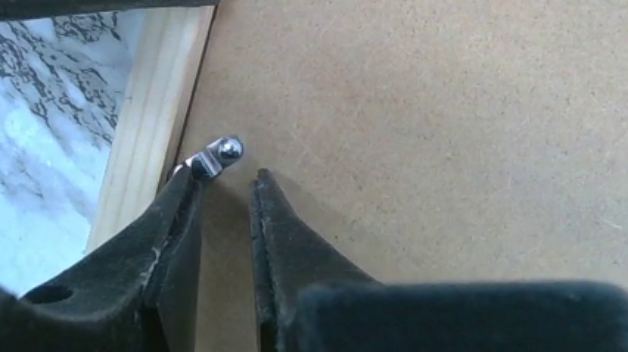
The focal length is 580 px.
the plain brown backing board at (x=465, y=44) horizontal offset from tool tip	right 6 cm
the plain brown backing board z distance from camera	14 cm
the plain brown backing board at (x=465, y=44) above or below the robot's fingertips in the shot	above
